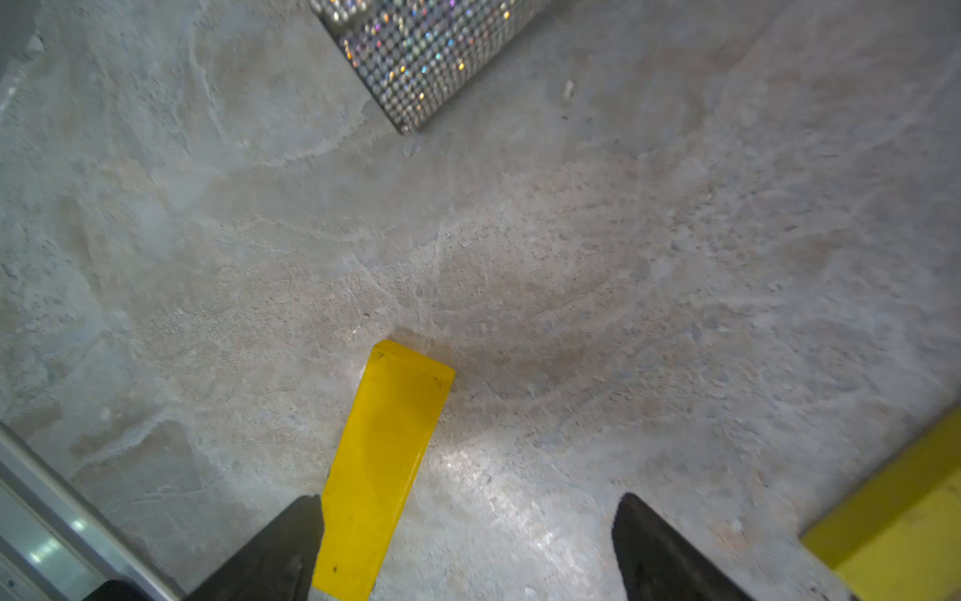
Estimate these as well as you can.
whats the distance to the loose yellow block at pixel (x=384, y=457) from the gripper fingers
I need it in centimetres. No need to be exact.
3

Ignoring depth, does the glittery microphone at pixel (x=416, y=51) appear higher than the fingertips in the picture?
yes

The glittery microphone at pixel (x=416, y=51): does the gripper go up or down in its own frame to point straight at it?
up

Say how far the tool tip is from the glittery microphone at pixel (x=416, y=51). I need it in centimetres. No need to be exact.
11

